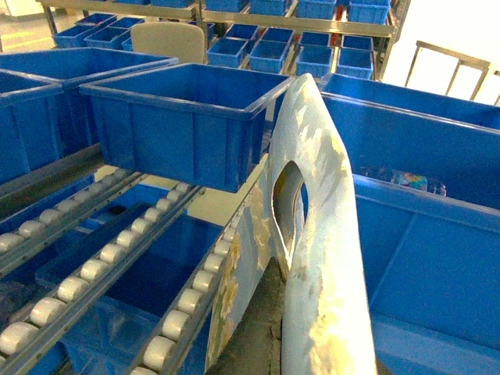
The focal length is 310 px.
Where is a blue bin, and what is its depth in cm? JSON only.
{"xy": [186, 123], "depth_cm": 56.5}
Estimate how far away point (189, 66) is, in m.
0.90
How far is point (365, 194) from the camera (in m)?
0.27
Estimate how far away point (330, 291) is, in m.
0.06
